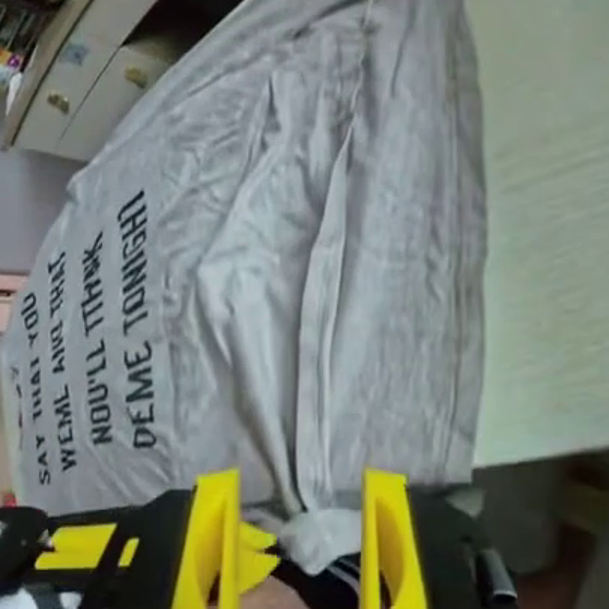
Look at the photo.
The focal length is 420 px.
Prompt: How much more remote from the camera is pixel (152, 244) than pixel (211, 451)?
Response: It's 79 millimeters farther away.

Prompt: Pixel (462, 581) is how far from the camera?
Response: 66 millimeters from the camera.

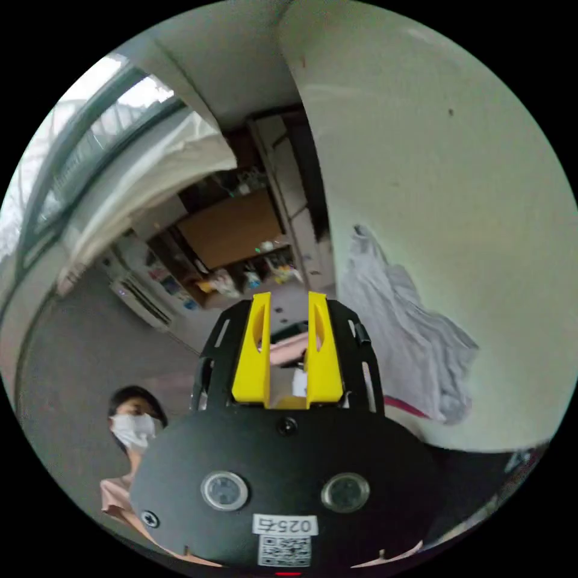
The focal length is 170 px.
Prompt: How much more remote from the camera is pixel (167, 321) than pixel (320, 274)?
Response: It's 333 millimeters farther away.

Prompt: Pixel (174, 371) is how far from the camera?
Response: 1819 millimeters from the camera.

